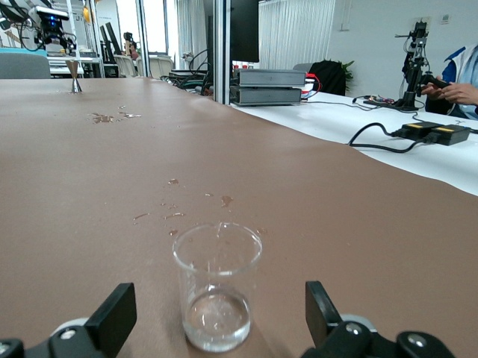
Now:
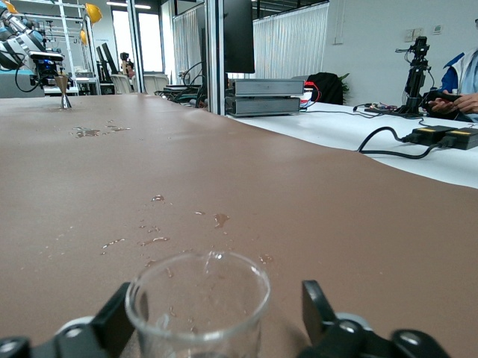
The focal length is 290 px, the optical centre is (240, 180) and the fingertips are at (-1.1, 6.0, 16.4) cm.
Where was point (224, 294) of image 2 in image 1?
[230, 252]
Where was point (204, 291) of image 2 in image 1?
[216, 250]
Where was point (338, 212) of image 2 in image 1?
[324, 197]
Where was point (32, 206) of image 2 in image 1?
[69, 185]
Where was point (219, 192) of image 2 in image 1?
[224, 177]
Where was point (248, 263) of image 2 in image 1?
[247, 231]
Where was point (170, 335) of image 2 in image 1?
[196, 271]
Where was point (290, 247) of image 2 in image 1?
[281, 223]
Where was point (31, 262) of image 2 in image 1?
[81, 228]
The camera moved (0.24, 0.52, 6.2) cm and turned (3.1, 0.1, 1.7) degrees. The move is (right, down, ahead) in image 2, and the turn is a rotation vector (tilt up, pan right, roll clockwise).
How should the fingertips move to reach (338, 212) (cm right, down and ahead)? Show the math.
In image 1: (324, 197)
Lens distortion: small, but the point shifts too little to triangulate reliably
Estimated depth ≈ 29.8 cm
Right of the camera = (x - centre x) · depth / focal length = (338 - 240) · 29.8 / 290 = 10.1 cm
Down from the camera = (y - centre y) · depth / focal length = (212 - 180) · 29.8 / 290 = 3.3 cm
Offset = (right, down, depth) - fingertips = (10.1, 3.3, 29.8) - (-1.1, 6.0, 16.4) = (11.2, -2.7, 13.4) cm
Would the fingertips close on that exact spot? no
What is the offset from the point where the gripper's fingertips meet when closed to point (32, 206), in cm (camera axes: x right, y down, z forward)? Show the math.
In image 1: (69, 185)
Lens distortion: small
Without the rotation = (69, 185) rotated by (-3.1, -0.1, -1.7) degrees = (68, 206)
Disparity in x = 68 - 32 = 36 px
Pixels from centre = 68 - 240 = -172 px
Depth = (focal length · move right - pixels from centre · move ahead) / disparity = (290 · 0.24 - (-172) · 6.2) / 36 = (69.6 - (-1066.4)) / 36 = 1136 / 36 = 31.6 cm
Right of the camera ≈ -23.0 cm
Down from the camera ≈ 2.9 cm
Offset = (right, down, depth) - fingertips = (-23.0, 2.9, 31.6) - (-1.1, 6.0, 16.4) = (-21.9, -3.1, 15.2) cm
Would the fingertips close on that exact spot? no
